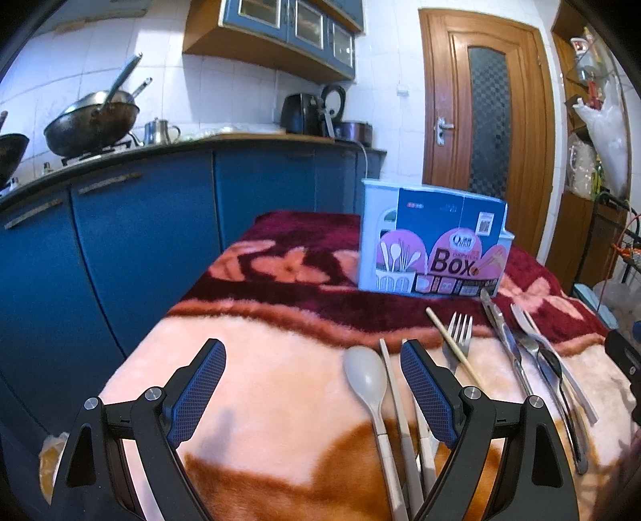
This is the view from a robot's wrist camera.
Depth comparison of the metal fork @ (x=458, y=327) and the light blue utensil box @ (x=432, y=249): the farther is the light blue utensil box.
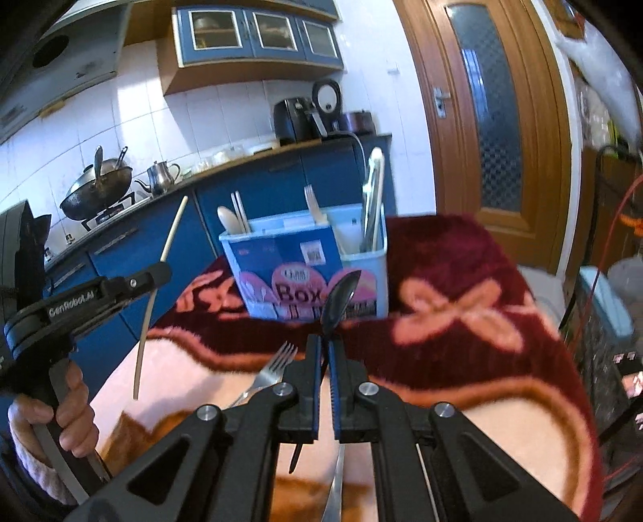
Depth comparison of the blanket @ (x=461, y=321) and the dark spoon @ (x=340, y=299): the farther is the blanket.
